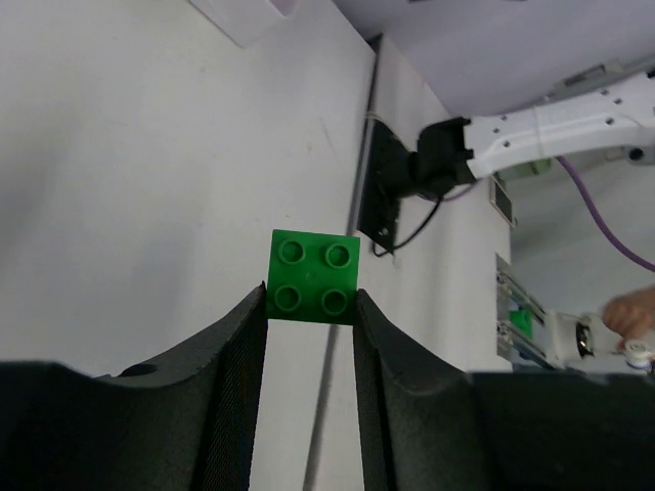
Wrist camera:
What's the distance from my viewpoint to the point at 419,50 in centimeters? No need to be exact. 72cm
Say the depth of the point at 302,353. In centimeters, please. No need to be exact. 44cm
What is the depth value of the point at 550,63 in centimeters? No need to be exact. 71cm
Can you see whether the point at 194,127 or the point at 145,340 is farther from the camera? the point at 194,127
